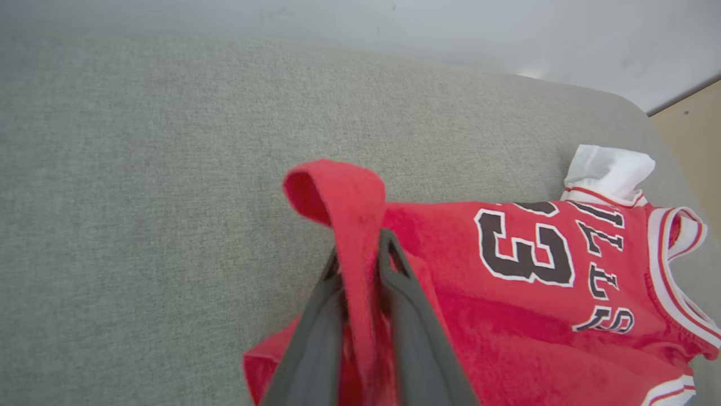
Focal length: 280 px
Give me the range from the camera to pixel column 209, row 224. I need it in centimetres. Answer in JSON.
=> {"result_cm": 14.7}
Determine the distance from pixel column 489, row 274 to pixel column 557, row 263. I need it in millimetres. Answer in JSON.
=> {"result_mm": 54}
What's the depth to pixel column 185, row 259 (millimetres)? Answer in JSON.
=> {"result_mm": 136}
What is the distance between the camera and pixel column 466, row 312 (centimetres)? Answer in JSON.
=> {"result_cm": 15.7}
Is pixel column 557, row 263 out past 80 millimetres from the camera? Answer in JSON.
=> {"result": true}
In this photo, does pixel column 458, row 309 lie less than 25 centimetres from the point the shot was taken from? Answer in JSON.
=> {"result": true}
